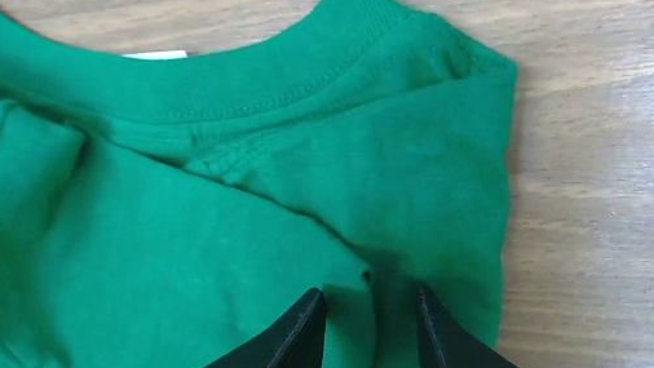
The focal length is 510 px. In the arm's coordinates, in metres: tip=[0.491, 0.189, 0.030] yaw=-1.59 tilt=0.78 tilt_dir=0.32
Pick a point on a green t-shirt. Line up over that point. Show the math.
Green t-shirt: at (159, 202)
Going straight down, the gripper lands at: (368, 300)
Error right in the picture ~ -0.072 m
Error up in the picture ~ 0.029 m
Picture right, in the arm's axes = (cos(yaw), sin(yaw)) = (cos(-1.59), sin(-1.59)) = (-0.019, -1.000)
Picture up, in the arm's axes = (-sin(yaw), cos(yaw)) = (1.000, -0.019)
Move = error right * picture right + error up * picture up = -0.072 * (-0.019, -1.000) + 0.029 * (1.000, -0.019) = (0.030, 0.071) m
New position = tip + move = (0.491, 0.189) + (0.030, 0.071) = (0.521, 0.260) m
Distance to move = sqrt(0.030**2 + 0.071**2) = 0.077 m
Already lined up (within 0.02 m)? 0.077 >= 0.02, so no
